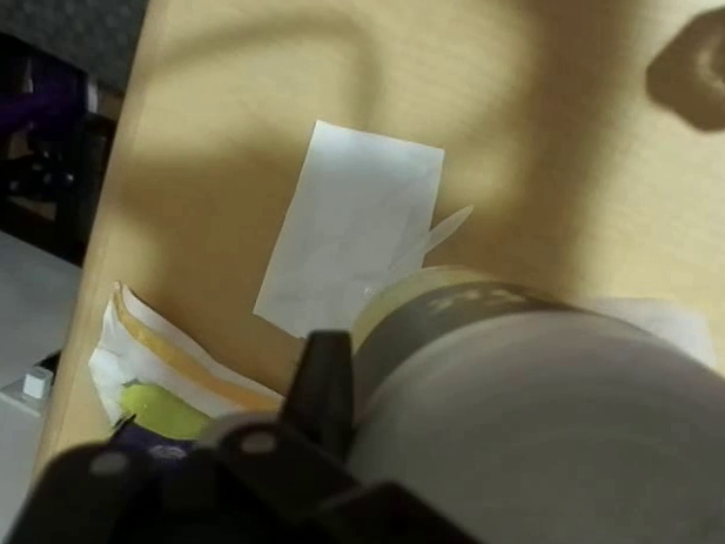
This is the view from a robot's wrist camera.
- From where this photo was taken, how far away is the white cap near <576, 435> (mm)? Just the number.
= 136
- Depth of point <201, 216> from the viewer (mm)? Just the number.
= 672
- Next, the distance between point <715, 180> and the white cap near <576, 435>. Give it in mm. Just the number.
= 476
